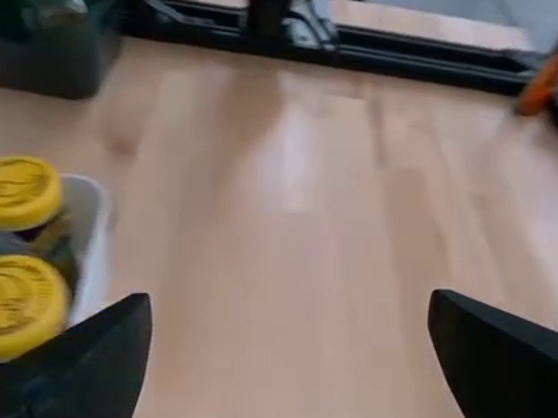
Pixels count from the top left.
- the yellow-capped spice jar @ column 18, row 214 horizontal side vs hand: left
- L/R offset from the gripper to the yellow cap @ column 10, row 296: left by 11.1 centimetres
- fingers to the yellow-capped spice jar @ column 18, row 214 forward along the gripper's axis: 12.3 centimetres
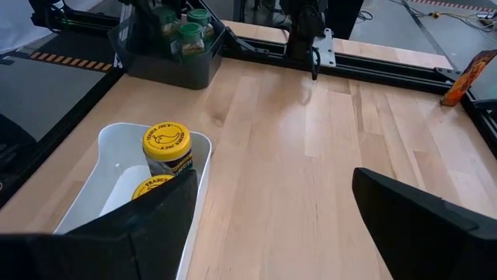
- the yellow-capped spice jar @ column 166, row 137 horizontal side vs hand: left
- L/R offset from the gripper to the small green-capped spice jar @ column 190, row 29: left by 10.8 centimetres
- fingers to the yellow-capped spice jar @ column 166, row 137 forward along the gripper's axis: 15.0 centimetres
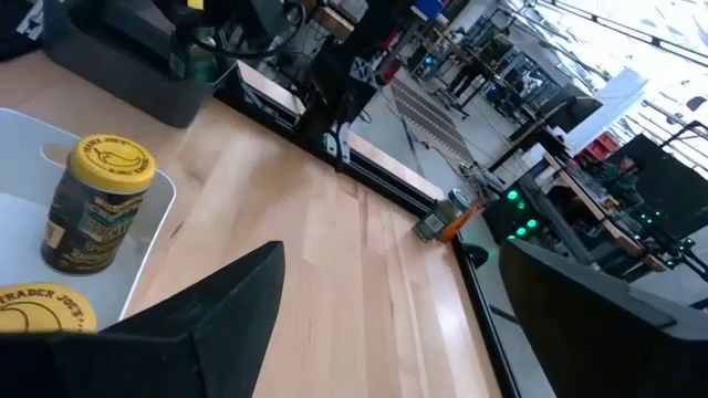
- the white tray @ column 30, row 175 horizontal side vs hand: left
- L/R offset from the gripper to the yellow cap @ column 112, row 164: left by 17.0 centimetres
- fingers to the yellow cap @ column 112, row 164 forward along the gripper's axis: 13.4 centimetres
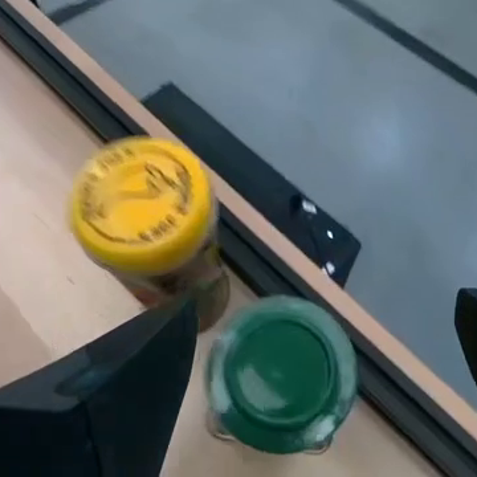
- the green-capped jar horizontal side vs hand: left
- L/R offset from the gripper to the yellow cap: left by 5.8 centimetres
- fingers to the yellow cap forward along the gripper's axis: 4.4 centimetres
